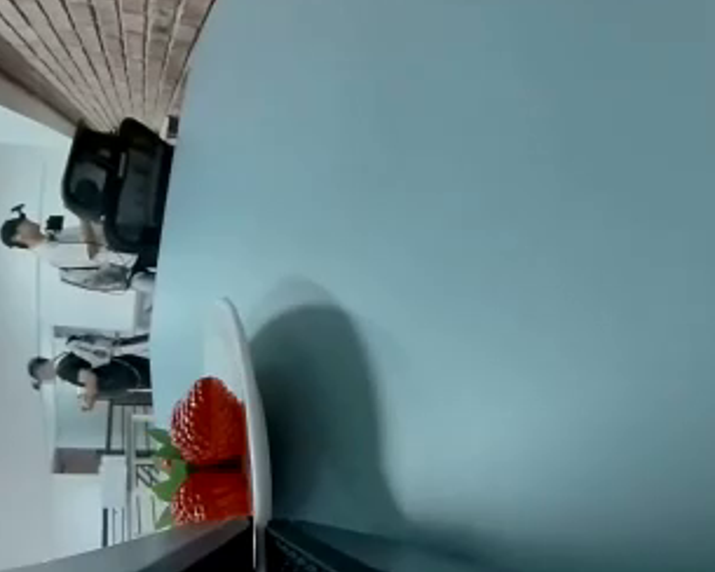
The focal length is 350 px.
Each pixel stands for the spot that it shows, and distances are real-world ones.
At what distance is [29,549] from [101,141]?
5690 mm

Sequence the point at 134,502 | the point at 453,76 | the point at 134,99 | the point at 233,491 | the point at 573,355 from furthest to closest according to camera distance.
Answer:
the point at 134,502
the point at 134,99
the point at 233,491
the point at 453,76
the point at 573,355

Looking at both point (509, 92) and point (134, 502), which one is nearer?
point (509, 92)

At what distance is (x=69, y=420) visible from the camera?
3525 mm

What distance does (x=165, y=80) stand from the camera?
1.026m

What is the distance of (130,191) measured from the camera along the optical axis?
0.968 metres

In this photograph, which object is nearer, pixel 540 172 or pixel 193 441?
pixel 540 172

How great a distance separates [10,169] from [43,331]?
2.026m

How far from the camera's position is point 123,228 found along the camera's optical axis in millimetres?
939

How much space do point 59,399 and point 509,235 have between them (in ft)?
17.444

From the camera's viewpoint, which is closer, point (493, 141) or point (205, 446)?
point (493, 141)

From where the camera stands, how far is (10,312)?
2949mm

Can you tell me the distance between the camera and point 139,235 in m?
0.987

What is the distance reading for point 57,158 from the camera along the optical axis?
2939 mm

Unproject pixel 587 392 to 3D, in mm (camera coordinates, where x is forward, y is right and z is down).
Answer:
(48, 34, 14)

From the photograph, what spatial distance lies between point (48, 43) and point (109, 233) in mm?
582

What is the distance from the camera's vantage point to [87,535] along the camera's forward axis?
10.327 feet

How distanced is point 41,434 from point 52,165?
11.850 ft

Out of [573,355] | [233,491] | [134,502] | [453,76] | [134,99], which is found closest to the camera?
[573,355]

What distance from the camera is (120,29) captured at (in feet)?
2.028

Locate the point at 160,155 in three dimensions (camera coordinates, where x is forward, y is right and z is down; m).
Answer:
(1.072, -0.641, -0.470)

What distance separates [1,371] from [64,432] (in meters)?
1.259

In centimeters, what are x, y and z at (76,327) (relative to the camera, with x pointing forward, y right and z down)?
(357.1, -353.4, 42.5)
